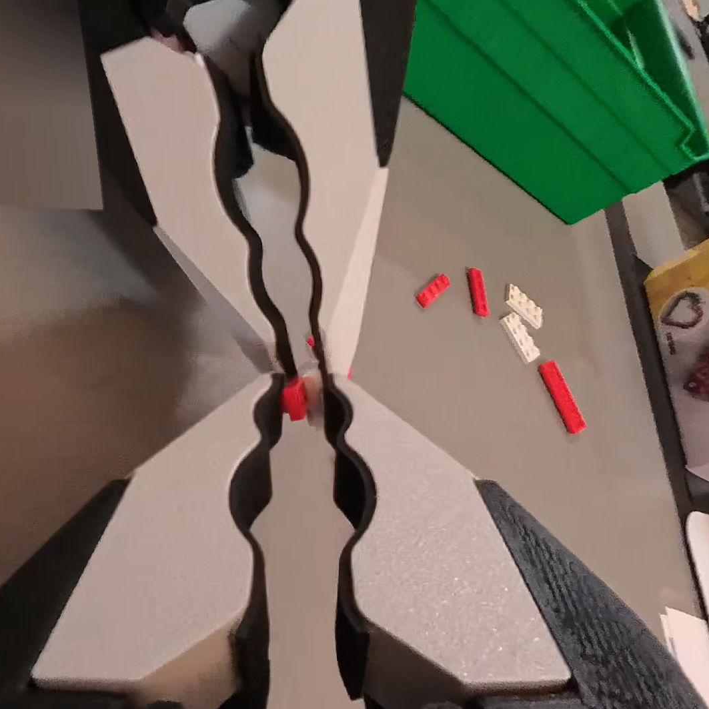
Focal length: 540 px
1. Tell me the distance from the camera to pixel column 25, row 524. (Unit: inches)
The depth is 5.4 in.
2. Give an estimate of the distance between pixel column 619, row 651 and pixel column 25, row 524. (Unit: inches)
~5.7 in
3. Looking at this photo, what's the depth of pixel column 619, row 651? (Unit: inches)
The camera is 2.6 in from pixel column 619, row 651.
4. Which of pixel column 215, row 586 and pixel column 625, row 213 is the camera farther from?
Pixel column 625, row 213, by depth.
